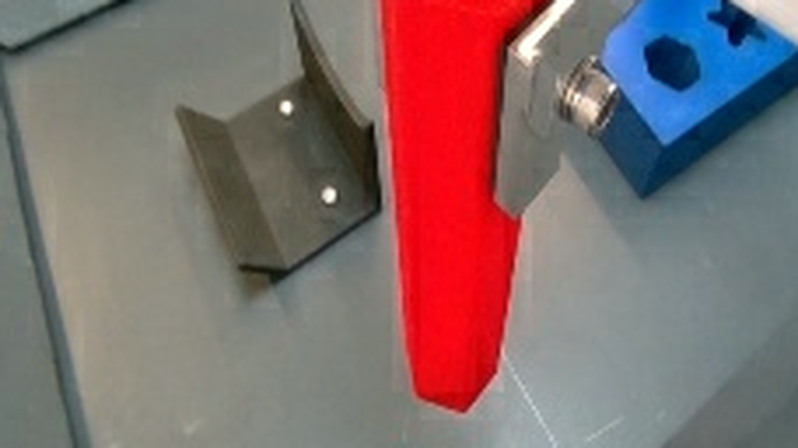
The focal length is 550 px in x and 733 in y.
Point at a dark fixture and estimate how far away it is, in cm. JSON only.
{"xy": [281, 180], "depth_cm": 40.9}
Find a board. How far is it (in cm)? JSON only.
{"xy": [673, 124], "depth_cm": 37.7}
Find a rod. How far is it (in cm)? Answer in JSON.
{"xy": [449, 201], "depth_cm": 14.1}
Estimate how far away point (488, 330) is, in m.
0.186
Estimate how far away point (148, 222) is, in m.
0.401
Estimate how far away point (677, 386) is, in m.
0.353
